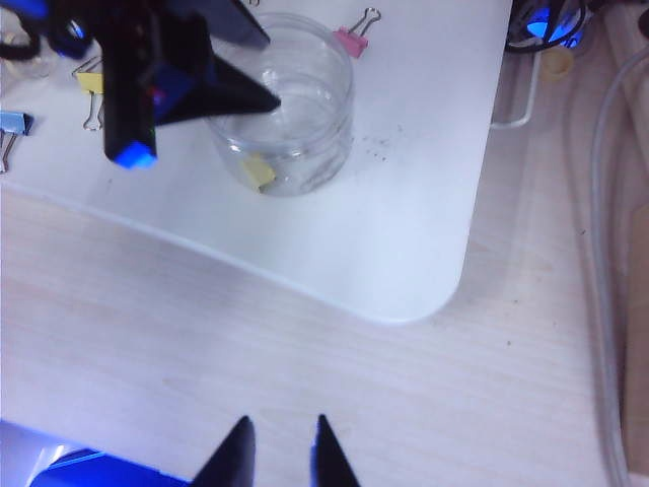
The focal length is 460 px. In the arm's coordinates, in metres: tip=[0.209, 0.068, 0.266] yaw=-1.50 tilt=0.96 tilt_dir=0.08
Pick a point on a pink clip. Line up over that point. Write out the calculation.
Pink clip: pixel (355, 43)
Where the gripper would land: (321, 435)
Gap right in the picture: about 0.019 m
Gap up in the picture: about 0.279 m
Picture right, in the arm's axes = (cos(yaw), sin(yaw)) = (cos(-1.50), sin(-1.50)) = (0.071, -0.997)
Picture up, in the arm's axes = (-sin(yaw), cos(yaw)) = (0.997, 0.071)
Move = gap right * picture right + gap up * picture up = 0.019 * (0.071, -0.997) + 0.279 * (0.997, 0.071) = (0.280, 0.001) m
Target = tip + move = (0.209, 0.068) + (0.280, 0.001) = (0.489, 0.069) m
Distance to move = sqrt(0.280^2 + 0.001^2) = 0.280 m
Already lined up (within 0.02 m)? 0.280 >= 0.02, so no
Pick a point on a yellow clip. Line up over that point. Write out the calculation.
Yellow clip: pixel (91, 81)
Where the gripper would land: (321, 435)
Gap right in the picture: about -0.180 m
Gap up in the picture: about 0.241 m
Picture right, in the arm's axes = (cos(yaw), sin(yaw)) = (cos(-1.50), sin(-1.50)) = (0.071, -0.997)
Picture up, in the arm's axes = (-sin(yaw), cos(yaw)) = (0.997, 0.071)
Move = gap right * picture right + gap up * picture up = -0.180 * (0.071, -0.997) + 0.241 * (0.997, 0.071) = (0.227, 0.197) m
Target = tip + move = (0.209, 0.068) + (0.227, 0.197) = (0.436, 0.265) m
Distance to move = sqrt(0.227^2 + 0.197^2) = 0.301 m
Already lined up (within 0.02 m)? 0.301 >= 0.02, so no
